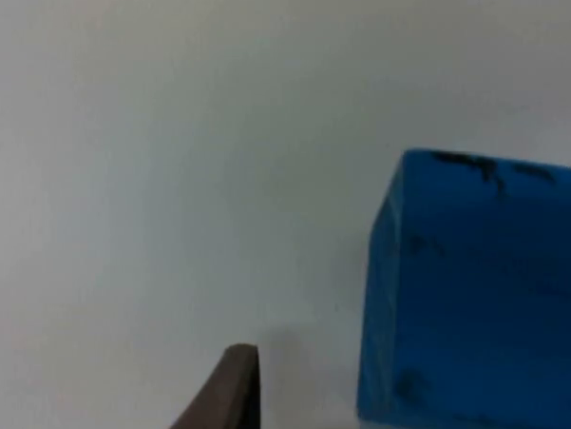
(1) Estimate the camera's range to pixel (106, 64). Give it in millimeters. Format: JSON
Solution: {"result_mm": 174}
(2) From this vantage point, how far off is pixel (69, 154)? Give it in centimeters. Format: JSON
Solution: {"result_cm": 16.3}
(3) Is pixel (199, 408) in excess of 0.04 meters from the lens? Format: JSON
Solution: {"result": true}
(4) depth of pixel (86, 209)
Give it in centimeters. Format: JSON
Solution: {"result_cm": 15.8}
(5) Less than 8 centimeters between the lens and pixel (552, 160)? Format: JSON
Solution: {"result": false}
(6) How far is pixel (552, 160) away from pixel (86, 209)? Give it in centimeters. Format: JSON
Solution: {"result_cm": 13.0}
